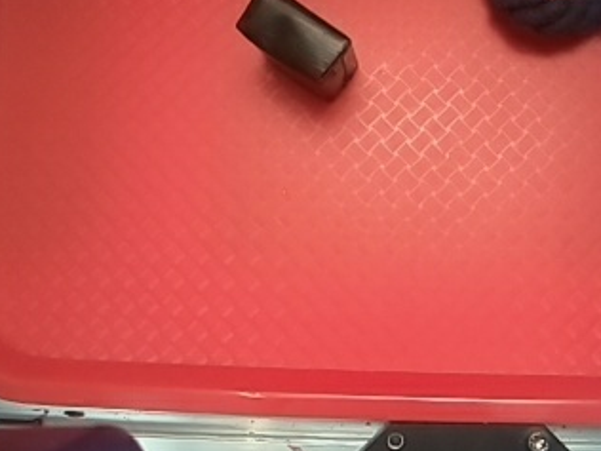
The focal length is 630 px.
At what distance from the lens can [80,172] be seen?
30.3cm

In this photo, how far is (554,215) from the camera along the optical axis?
267 millimetres

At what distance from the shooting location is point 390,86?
0.282 metres

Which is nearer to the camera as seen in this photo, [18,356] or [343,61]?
[343,61]

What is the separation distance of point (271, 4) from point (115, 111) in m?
0.099

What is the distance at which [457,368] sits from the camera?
0.269 metres

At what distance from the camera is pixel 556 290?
10.40 inches

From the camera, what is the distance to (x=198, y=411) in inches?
10.82

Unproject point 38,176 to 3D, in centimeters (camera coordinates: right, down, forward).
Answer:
(-12.3, -2.3, 30.6)

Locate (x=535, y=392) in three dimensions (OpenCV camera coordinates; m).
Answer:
(0.099, 0.072, 0.257)

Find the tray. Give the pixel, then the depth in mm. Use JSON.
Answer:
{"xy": [366, 366], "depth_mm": 276}

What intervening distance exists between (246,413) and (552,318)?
13.9 centimetres

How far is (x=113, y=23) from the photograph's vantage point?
12.08 inches

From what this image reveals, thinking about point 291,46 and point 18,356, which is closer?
point 291,46

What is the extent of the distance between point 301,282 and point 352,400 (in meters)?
0.056

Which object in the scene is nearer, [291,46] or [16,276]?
[291,46]

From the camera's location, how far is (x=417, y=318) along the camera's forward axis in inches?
10.76
